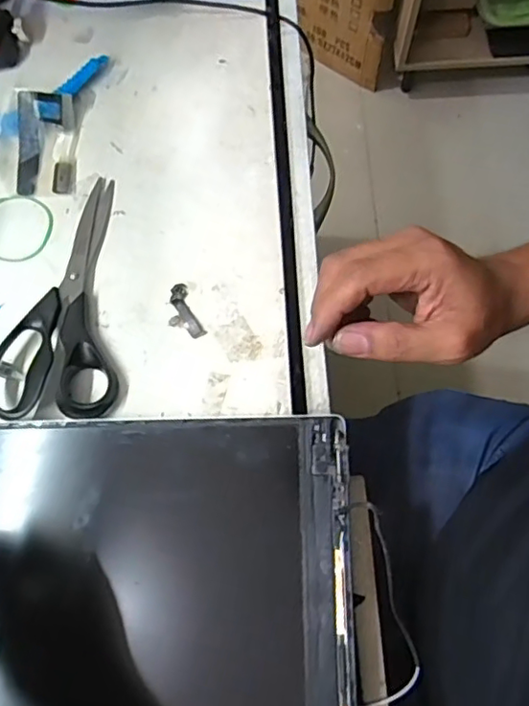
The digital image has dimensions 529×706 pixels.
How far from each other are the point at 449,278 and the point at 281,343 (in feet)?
0.388

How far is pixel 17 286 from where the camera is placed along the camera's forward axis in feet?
1.362

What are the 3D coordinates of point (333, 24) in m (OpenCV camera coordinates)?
(0.143, -0.686, 1.180)

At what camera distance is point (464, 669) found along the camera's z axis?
0.366 meters

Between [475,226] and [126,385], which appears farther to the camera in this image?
[475,226]

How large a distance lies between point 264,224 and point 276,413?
5.29 inches

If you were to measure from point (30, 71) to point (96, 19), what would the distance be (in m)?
0.067

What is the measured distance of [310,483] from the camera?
1.183 ft

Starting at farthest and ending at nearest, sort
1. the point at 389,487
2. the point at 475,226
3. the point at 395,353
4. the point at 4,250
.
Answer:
the point at 475,226, the point at 389,487, the point at 4,250, the point at 395,353

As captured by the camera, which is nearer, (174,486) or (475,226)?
(174,486)

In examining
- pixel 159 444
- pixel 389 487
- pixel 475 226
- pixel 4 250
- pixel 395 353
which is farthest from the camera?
pixel 475 226

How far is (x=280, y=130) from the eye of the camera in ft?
1.439

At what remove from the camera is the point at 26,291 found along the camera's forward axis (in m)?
0.414

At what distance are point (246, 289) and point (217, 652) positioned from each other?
22.9cm

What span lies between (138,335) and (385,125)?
42.15 inches

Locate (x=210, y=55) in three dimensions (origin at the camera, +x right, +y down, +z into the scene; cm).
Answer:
(-4.2, -23.5, 44.9)

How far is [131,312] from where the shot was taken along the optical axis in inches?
15.89

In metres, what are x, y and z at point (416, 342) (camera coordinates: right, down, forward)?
(0.088, -0.007, 0.334)

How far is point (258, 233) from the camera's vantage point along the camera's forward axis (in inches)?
16.20

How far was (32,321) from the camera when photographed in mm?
393

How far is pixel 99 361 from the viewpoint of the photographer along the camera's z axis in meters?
0.393

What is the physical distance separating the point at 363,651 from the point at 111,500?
18.1cm
